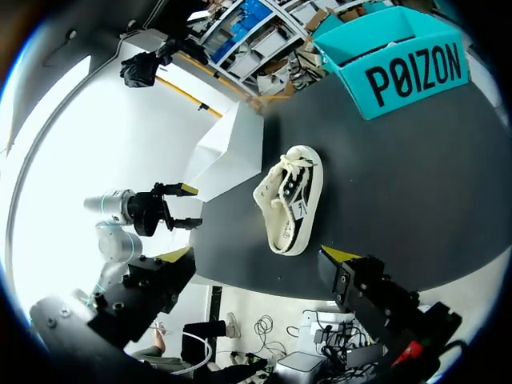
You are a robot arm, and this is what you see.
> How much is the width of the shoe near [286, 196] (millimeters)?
137mm
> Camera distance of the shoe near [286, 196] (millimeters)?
311mm
